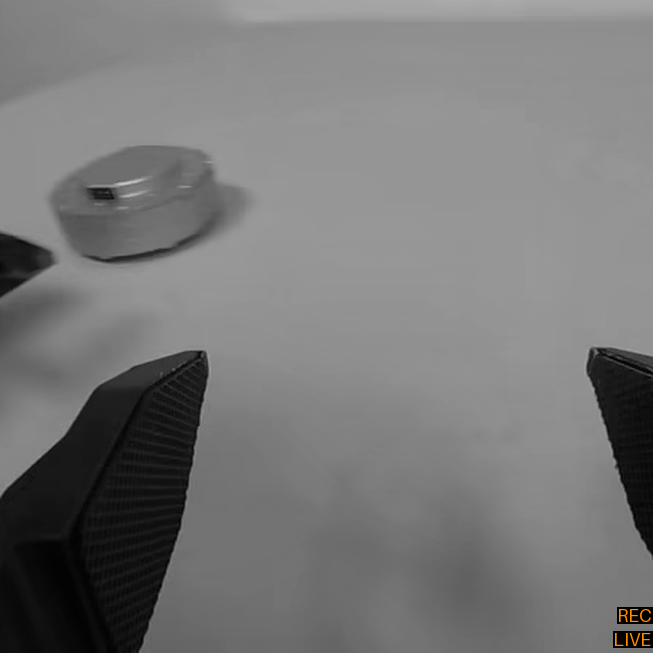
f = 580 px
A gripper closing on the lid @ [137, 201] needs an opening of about 8.6 cm.
